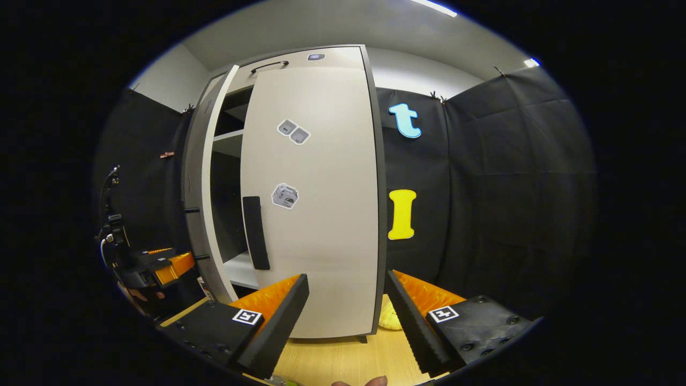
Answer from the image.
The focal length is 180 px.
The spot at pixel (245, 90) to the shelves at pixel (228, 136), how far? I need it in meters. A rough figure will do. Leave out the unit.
0.16
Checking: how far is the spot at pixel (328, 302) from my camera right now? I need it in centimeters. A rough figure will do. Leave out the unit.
33
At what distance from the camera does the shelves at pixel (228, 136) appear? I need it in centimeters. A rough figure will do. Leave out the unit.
36
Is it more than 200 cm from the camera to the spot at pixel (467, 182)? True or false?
false
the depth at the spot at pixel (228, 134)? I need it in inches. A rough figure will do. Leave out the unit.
14
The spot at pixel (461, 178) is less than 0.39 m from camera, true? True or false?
false
